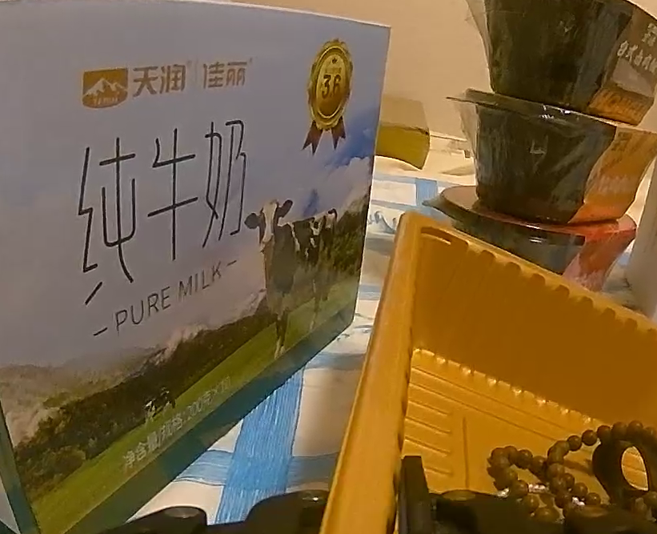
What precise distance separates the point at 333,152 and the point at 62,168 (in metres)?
0.176

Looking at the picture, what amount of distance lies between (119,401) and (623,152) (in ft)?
1.260

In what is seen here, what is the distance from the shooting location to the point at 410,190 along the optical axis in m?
0.725

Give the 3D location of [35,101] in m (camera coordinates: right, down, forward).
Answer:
(-0.081, -0.047, 0.147)

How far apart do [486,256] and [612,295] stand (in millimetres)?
279

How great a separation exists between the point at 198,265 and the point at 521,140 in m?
0.262

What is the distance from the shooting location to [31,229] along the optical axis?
158 mm

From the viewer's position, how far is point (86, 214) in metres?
0.176

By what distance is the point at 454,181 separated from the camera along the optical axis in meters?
0.813

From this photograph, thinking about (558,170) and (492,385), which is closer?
(492,385)

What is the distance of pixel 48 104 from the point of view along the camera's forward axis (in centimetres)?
15.1

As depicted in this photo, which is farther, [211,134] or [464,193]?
[464,193]

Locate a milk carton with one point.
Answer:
(126,263)

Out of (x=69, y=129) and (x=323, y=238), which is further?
(x=323, y=238)

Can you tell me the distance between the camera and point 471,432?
0.886ft

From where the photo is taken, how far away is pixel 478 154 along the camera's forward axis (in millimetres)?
438

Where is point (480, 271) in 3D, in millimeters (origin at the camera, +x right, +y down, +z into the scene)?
(81, 2, 312)

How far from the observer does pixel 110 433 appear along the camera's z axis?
20.8 centimetres
